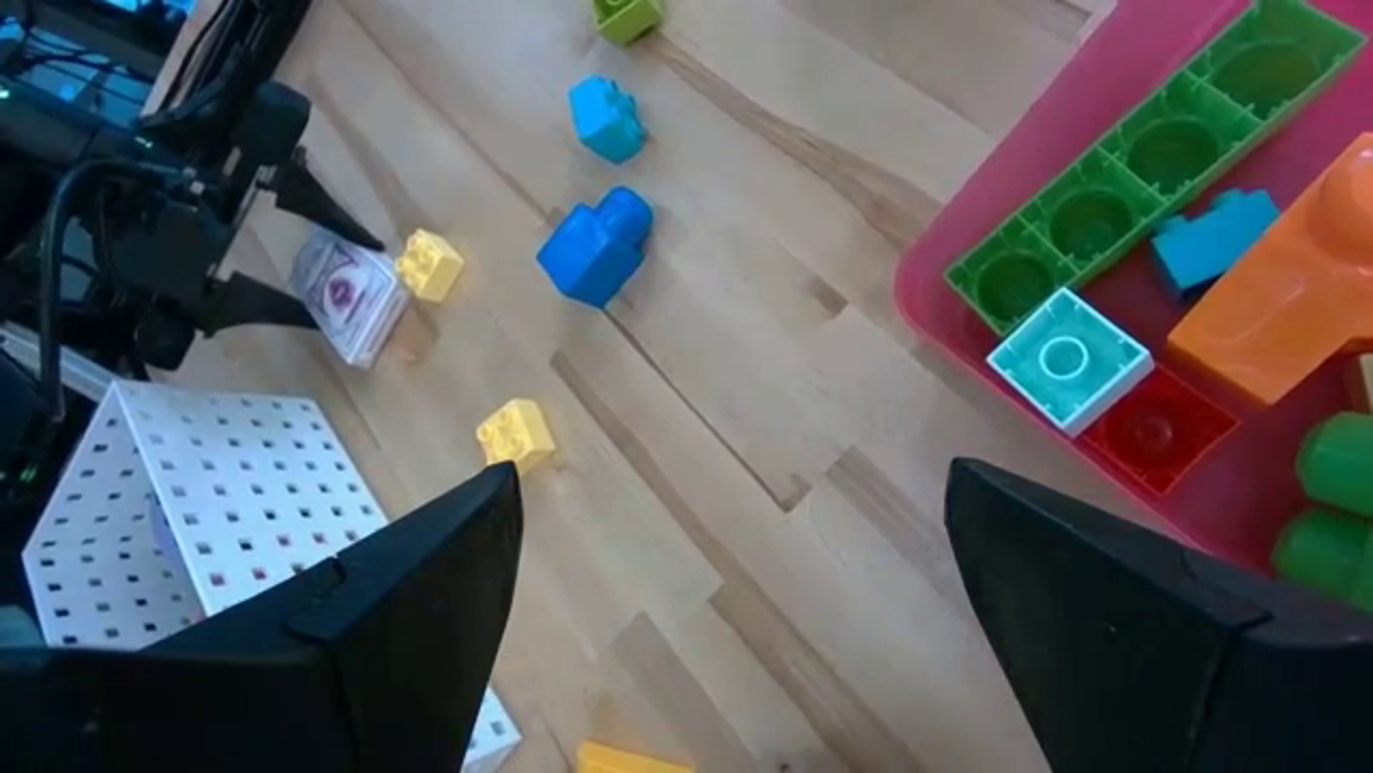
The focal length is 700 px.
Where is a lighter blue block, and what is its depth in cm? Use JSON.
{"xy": [1069, 361], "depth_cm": 20.8}
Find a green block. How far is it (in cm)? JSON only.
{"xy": [1271, 63], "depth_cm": 21.5}
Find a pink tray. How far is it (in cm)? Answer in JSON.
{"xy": [1232, 503], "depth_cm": 22.9}
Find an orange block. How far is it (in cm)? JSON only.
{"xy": [1283, 310], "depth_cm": 18.0}
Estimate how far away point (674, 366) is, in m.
0.35
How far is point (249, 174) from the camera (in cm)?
41.0
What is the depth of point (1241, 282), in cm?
18.5
